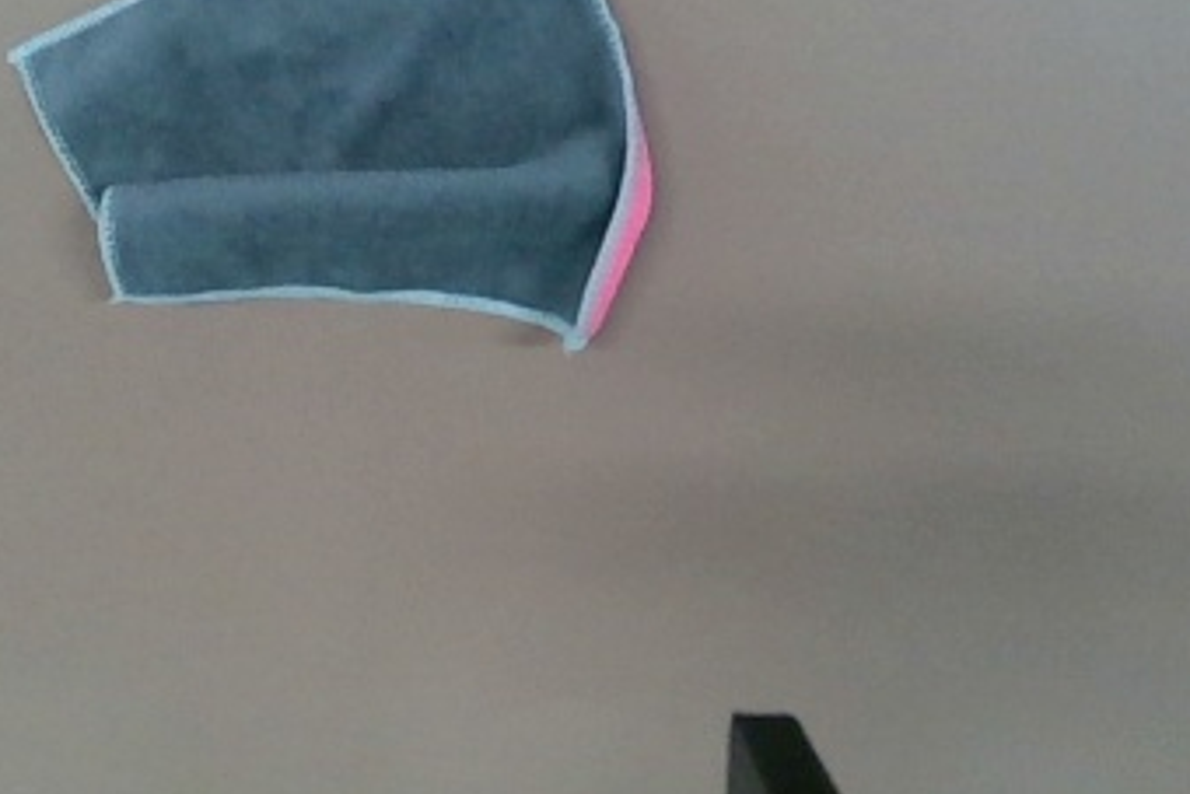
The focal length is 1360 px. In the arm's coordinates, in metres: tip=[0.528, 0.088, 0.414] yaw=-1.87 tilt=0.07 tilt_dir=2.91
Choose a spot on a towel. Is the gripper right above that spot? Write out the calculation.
Towel: pixel (355, 124)
Spot straight below the gripper: (392, 209)
Gap right in the picture ~ -0.014 m
Gap up in the picture ~ 0.036 m
Picture right, in the arm's axes = (cos(yaw), sin(yaw)) = (cos(-1.87), sin(-1.87)) = (-0.295, -0.956)
Picture up, in the arm's axes = (-sin(yaw), cos(yaw)) = (0.956, -0.295)
Move = gap right * picture right + gap up * picture up = -0.014 * (-0.295, -0.956) + 0.036 * (0.956, -0.295) = (0.039, 0.003) m
Target = tip + move = (0.528, 0.088) + (0.039, 0.003) = (0.567, 0.091) m
Distance to move = sqrt(0.039**2 + 0.003**2) = 0.039 m
Lined up (within 0.02 m)? 0.039 >= 0.02, so no
